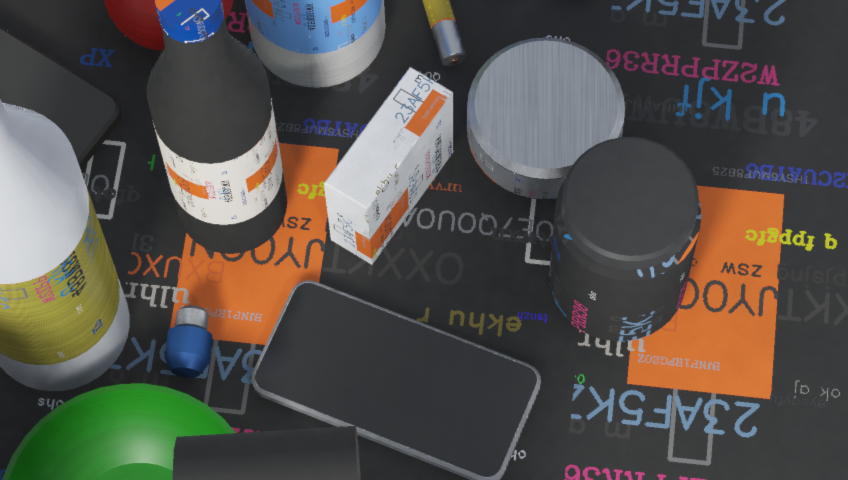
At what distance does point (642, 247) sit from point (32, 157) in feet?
0.987

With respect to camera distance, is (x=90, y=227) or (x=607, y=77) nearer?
(x=90, y=227)

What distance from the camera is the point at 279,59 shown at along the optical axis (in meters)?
1.298

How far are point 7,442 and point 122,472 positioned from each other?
0.064 meters

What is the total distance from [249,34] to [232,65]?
207mm

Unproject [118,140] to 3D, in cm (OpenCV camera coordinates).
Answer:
(-16.9, -5.5, 130.6)

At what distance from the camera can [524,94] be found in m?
1.275

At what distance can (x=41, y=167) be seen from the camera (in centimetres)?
106.6

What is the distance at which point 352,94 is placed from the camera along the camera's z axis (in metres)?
1.315

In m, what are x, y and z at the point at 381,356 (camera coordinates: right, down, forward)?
(-0.022, 0.061, 1.245)

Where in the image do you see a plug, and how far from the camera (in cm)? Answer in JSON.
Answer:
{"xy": [189, 342], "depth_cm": 123.4}

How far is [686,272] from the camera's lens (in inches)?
47.52

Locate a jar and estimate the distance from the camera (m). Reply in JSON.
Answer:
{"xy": [624, 238], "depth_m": 1.158}

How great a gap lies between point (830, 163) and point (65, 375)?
16.88 inches

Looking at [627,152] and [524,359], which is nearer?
[627,152]

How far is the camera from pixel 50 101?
1.303 meters

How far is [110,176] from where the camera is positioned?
129.8 cm

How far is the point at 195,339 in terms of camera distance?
1235mm

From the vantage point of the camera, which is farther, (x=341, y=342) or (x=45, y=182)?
(x=341, y=342)
